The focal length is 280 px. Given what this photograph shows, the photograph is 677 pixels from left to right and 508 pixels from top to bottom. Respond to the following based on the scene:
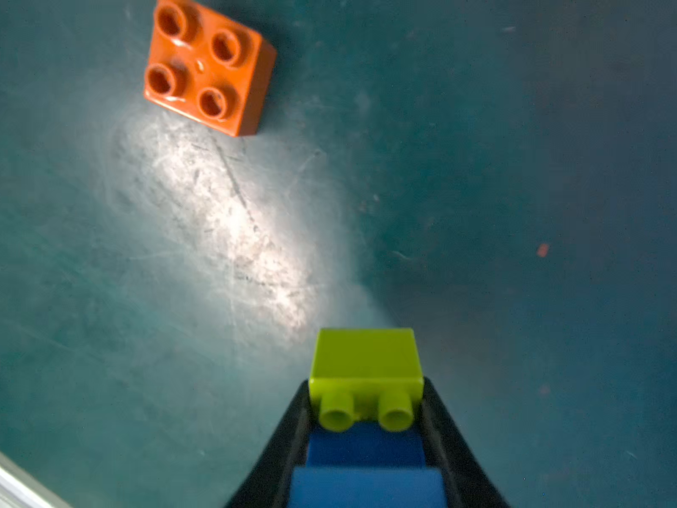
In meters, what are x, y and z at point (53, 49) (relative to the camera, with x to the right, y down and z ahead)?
(-0.100, -0.067, 0.106)

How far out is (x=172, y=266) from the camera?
13.2 centimetres

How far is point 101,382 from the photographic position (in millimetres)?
154

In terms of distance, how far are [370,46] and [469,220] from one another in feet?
0.25

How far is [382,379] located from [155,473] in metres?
0.17

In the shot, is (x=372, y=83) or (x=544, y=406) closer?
(x=372, y=83)

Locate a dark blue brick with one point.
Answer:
[366,446]

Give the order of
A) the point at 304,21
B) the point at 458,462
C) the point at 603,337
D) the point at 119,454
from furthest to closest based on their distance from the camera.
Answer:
the point at 119,454 → the point at 603,337 → the point at 304,21 → the point at 458,462

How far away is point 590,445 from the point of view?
162 millimetres

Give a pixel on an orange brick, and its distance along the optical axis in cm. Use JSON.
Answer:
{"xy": [209, 66], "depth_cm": 9.0}

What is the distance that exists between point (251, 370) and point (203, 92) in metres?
0.12

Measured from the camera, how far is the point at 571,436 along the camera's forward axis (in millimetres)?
160

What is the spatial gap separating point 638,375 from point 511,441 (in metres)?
0.07

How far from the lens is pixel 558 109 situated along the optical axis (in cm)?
10.5

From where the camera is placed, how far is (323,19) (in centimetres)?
9.9

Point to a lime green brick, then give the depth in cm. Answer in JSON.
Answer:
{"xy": [364, 361], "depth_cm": 8.4}

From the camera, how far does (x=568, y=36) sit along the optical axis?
0.10 m

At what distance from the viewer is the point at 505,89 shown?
0.339ft

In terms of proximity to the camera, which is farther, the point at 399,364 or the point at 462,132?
the point at 462,132

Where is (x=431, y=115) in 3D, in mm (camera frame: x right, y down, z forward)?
(36, -50, 107)
